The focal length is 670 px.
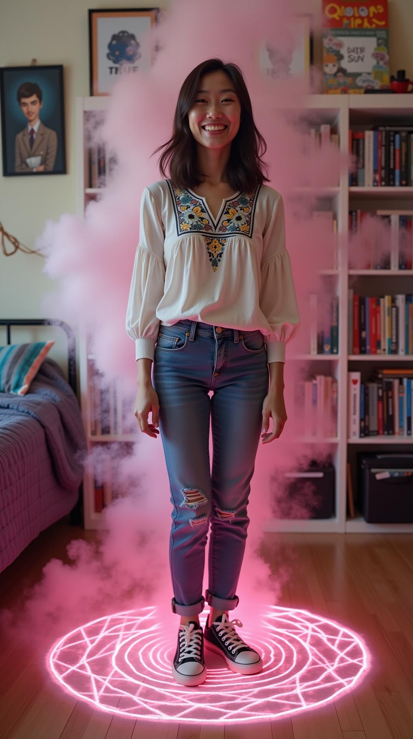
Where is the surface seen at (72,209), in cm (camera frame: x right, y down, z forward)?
(-57, -68, 282)

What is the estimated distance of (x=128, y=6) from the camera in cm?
274

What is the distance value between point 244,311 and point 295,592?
39.7 inches

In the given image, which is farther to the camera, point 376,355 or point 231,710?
point 376,355

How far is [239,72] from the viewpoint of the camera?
1486 mm

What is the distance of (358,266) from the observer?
2.62m

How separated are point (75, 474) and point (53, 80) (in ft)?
5.33

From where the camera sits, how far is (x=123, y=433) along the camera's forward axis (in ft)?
8.76

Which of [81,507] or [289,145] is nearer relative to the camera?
[289,145]

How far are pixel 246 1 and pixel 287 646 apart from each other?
1.91m

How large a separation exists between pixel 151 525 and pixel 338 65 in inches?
74.9

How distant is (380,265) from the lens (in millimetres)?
2639

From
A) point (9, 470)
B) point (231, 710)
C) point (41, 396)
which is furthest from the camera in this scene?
point (41, 396)

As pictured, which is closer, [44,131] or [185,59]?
[185,59]

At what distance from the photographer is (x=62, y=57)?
2779 mm

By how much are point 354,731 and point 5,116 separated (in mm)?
2580

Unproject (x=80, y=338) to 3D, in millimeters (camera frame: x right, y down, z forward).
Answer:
(-483, -121, 2564)

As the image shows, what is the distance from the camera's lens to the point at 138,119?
2.12 m

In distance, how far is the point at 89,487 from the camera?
266 centimetres

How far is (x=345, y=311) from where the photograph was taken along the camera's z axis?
2574 millimetres

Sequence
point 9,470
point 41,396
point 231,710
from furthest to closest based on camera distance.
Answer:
point 41,396 > point 9,470 > point 231,710

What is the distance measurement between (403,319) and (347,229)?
424 mm

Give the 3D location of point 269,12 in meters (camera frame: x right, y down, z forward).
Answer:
(0.21, -1.17, 2.19)
